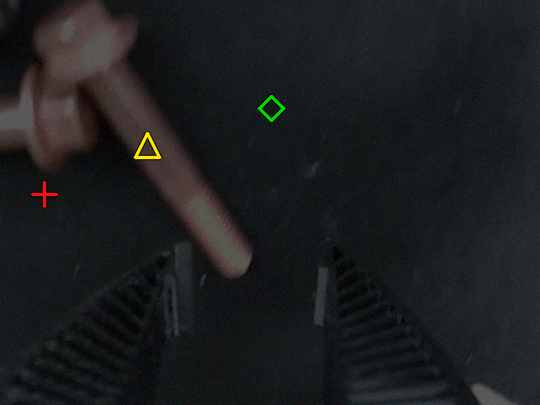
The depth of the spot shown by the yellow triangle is 5.3in.
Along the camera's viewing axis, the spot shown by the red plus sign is 5.7in out.
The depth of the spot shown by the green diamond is 5.4in.
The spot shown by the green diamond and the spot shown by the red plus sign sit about 2.5in from each other.
